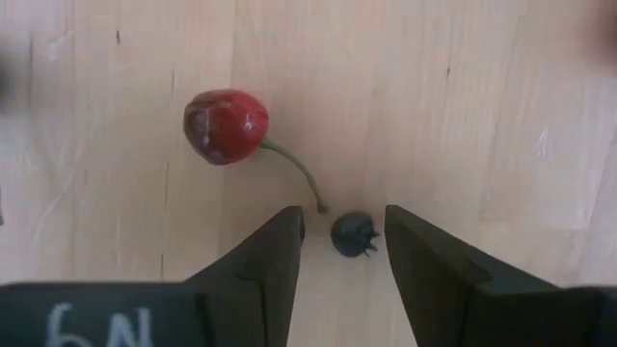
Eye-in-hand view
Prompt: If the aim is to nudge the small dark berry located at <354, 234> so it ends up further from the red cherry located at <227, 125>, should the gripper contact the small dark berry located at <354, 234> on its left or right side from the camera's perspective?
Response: left

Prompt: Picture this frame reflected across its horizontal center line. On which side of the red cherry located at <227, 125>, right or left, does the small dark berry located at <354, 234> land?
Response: right

